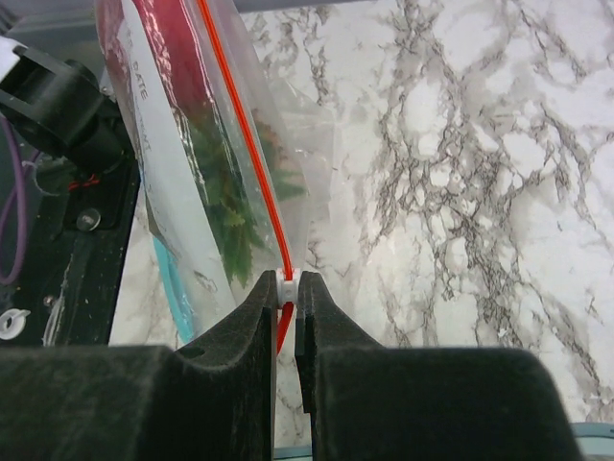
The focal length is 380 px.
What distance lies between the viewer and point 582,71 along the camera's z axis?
44.4 cm

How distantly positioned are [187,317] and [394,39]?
17.01 inches

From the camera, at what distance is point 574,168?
1.317 ft

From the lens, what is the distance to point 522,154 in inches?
16.34

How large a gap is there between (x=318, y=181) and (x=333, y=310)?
344 mm

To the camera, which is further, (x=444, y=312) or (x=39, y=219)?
(x=39, y=219)

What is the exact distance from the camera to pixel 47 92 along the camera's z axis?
1.158ft

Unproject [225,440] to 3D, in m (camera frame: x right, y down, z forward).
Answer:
(-0.014, 0.034, 0.062)

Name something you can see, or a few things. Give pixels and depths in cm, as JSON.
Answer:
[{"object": "white zipper slider", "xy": [286, 285], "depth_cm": 13.6}]

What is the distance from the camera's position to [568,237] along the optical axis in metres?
0.38

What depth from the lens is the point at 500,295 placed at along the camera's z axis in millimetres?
364

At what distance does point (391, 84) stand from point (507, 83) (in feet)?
0.45

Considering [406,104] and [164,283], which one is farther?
[406,104]

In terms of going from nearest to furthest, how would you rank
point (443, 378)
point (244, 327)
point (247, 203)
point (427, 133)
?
1. point (443, 378)
2. point (244, 327)
3. point (247, 203)
4. point (427, 133)

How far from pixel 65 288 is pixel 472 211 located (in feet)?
1.50

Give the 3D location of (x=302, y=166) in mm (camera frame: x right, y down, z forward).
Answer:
(-7, -77, 445)

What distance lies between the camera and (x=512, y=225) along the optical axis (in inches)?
15.26

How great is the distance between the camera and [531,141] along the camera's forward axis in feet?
1.37
